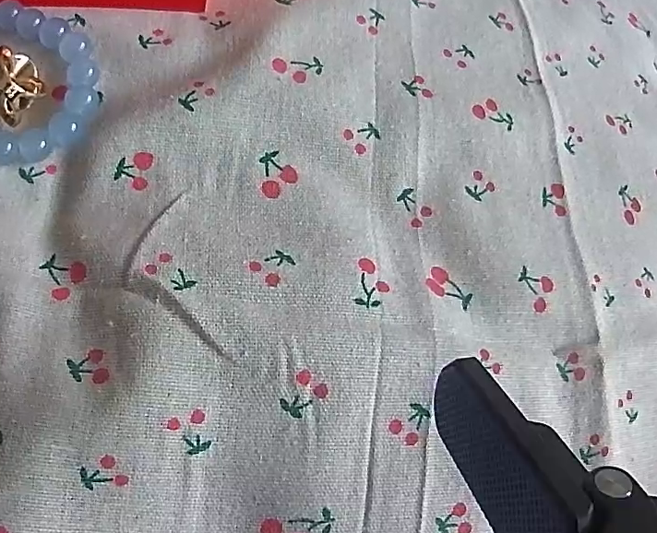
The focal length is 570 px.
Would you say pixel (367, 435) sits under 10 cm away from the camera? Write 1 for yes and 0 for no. 0
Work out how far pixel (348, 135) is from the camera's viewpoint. approx. 19 cm
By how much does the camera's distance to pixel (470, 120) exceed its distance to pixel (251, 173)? approx. 3 cm
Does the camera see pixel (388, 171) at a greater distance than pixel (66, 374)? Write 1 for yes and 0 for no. 1
